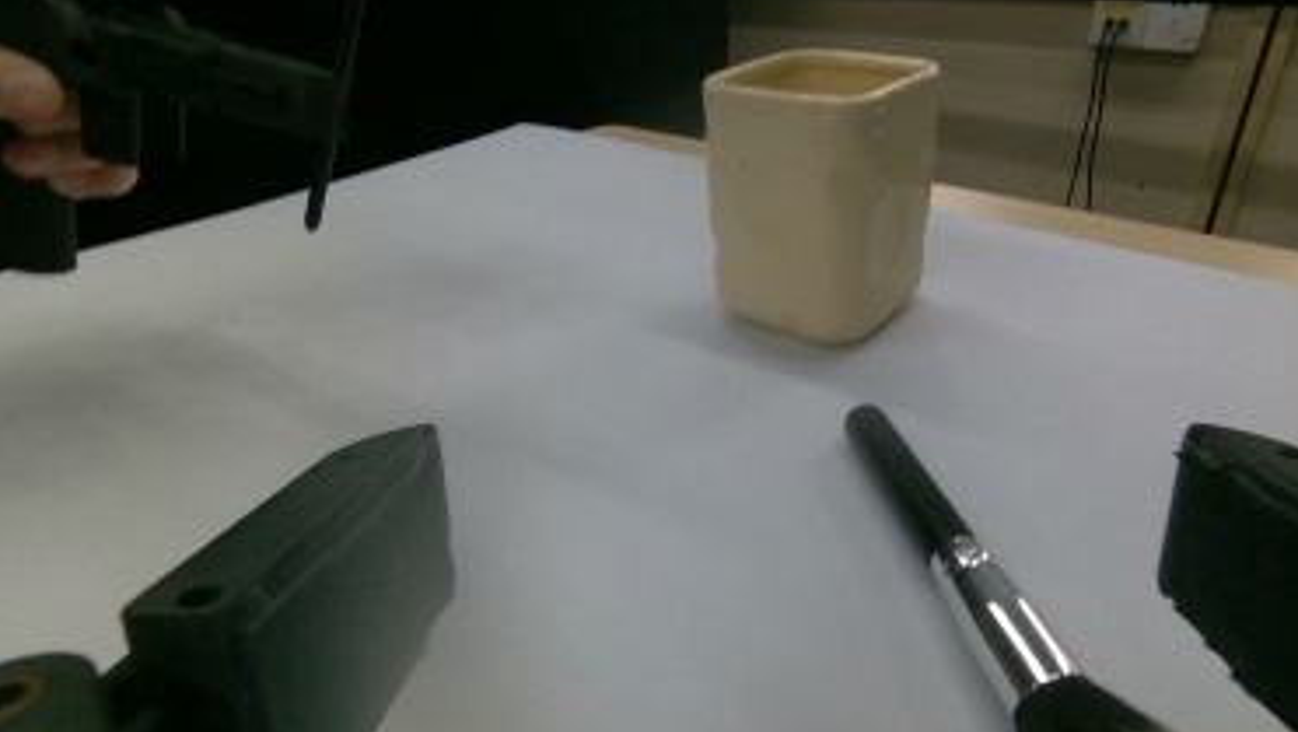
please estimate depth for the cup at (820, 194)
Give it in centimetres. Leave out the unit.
29.6
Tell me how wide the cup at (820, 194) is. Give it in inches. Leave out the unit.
3.9
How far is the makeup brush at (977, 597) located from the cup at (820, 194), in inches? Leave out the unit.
6.5
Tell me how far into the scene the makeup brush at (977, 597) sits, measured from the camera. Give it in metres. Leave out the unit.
0.201
